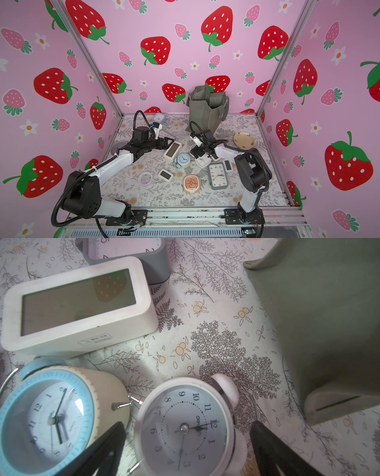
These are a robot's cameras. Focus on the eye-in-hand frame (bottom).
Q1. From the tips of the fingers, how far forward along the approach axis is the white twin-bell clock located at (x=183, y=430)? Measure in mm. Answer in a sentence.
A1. In the gripper's forward direction, the gap from the tips to the white twin-bell clock located at (x=183, y=430) measures 6 mm.

